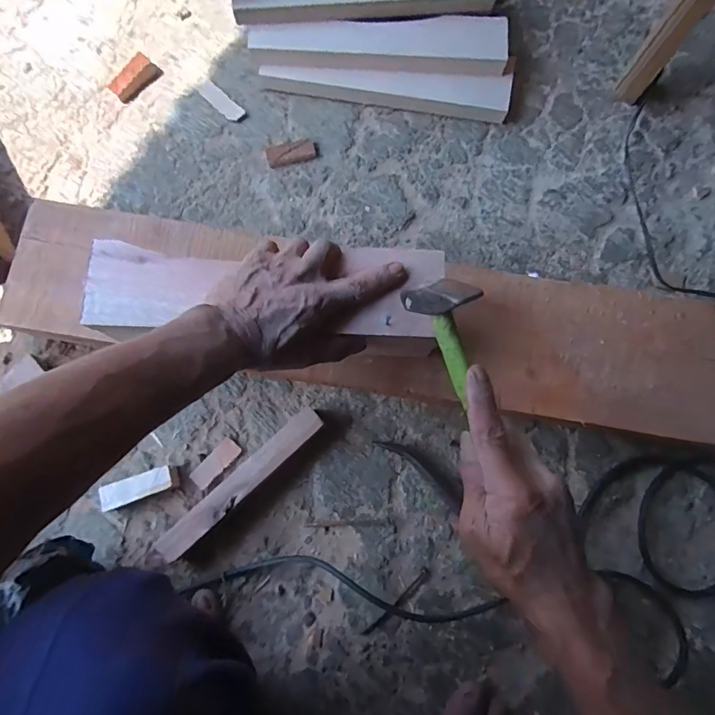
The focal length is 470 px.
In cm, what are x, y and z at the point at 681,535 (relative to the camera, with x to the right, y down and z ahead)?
(36.2, 20.0, 53.4)

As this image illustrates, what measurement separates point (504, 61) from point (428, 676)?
730mm

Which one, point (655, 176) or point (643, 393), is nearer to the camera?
point (643, 393)

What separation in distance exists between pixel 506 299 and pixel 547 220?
0.543 ft

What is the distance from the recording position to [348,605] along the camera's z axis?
1.672 feet

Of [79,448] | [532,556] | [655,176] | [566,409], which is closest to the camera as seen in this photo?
[79,448]

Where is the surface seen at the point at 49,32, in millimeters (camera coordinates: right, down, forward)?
(-436, -459, 650)

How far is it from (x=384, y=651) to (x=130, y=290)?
1.494 ft

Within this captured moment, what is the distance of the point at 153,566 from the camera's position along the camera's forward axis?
0.516 metres

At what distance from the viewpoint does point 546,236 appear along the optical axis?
60.2cm

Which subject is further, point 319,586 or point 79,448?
point 319,586

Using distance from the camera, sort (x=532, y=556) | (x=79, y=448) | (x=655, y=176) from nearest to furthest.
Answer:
(x=79, y=448), (x=532, y=556), (x=655, y=176)

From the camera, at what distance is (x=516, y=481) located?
302mm

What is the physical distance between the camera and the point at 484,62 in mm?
611

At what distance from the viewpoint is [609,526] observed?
0.533 metres

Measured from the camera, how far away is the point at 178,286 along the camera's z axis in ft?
1.356

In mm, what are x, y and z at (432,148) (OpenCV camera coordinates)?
(97, -275, 625)

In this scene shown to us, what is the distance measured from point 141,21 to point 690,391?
83.8 centimetres

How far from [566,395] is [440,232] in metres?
0.251

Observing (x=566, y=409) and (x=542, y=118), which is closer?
(x=566, y=409)

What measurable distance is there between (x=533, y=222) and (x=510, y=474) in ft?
1.344

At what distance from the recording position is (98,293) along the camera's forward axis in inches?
16.39

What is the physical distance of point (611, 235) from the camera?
0.606 m
